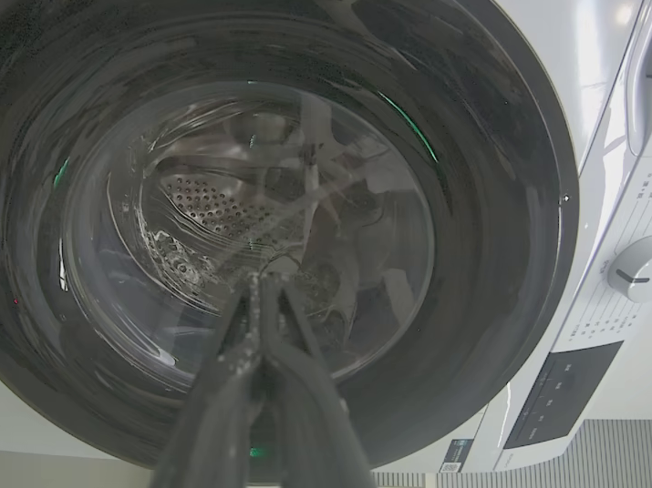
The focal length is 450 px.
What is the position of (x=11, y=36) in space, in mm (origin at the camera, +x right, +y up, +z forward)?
(-190, 127, 250)

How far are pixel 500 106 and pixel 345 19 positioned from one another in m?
0.108

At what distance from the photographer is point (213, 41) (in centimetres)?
27.2

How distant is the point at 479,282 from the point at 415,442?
17.5 centimetres

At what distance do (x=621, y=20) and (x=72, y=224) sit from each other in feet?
1.359

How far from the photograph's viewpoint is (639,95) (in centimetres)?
32.7

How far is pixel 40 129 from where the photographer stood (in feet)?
0.934

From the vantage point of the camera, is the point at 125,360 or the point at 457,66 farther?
the point at 125,360

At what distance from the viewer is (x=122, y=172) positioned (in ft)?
1.156

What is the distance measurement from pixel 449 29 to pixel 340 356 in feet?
0.944

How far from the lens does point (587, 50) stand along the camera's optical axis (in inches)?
12.04

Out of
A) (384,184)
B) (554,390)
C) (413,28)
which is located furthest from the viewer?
(554,390)

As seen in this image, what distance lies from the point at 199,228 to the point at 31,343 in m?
0.180

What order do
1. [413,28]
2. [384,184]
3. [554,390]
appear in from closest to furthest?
1. [413,28]
2. [384,184]
3. [554,390]

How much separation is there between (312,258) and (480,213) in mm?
152

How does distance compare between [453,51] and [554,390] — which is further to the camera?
[554,390]

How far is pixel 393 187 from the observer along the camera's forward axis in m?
0.353

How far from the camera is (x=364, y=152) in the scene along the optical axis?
0.344m

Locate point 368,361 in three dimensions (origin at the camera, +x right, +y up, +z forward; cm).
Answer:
(3.9, -10.9, 41.6)

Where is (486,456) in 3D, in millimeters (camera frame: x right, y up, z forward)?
(189, -251, 538)

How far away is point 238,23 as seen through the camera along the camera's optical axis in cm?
26.5

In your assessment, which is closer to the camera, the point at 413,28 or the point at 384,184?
the point at 413,28

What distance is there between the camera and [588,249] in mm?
391
